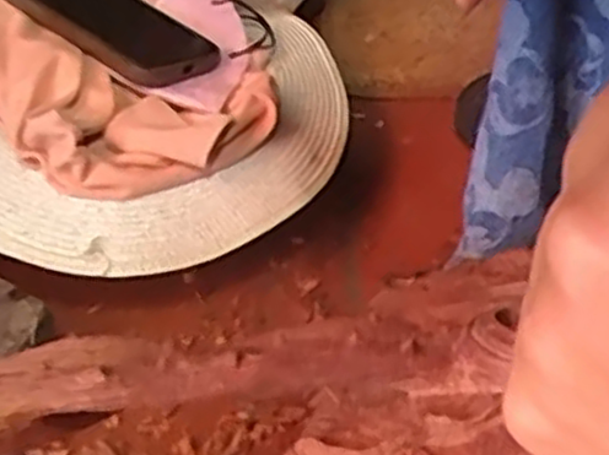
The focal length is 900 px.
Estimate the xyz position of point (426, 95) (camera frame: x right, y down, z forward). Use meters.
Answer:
(0.104, -0.112, 0.758)

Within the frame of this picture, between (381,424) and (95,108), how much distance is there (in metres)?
0.363

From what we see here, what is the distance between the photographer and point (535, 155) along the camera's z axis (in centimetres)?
35.2

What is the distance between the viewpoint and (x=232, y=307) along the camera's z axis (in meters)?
0.596

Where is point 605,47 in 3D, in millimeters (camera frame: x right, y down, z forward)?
(117, -70, 348)

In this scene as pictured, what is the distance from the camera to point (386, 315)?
29.1 centimetres

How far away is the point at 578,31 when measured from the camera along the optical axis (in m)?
0.347

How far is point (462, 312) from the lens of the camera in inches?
11.29

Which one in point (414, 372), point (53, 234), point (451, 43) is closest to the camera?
point (414, 372)

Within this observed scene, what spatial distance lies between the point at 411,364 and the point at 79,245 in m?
0.323

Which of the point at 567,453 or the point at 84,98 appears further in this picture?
the point at 84,98

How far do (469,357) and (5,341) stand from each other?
31.3cm

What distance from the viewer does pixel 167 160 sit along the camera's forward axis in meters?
0.546

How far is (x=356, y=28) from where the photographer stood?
83.3 centimetres

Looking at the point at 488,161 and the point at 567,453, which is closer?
the point at 567,453

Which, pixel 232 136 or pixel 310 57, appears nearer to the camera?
pixel 232 136

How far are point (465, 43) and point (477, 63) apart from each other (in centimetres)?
3.8

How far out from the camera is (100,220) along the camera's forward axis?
53.9cm

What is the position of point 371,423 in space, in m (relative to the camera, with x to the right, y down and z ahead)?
(0.019, 0.055, 0.252)

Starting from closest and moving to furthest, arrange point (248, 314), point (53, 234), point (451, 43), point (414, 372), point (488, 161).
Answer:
point (414, 372), point (488, 161), point (53, 234), point (248, 314), point (451, 43)

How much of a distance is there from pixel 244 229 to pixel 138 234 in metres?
0.064

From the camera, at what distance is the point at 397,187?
0.674m

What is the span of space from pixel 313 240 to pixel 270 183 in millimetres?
82
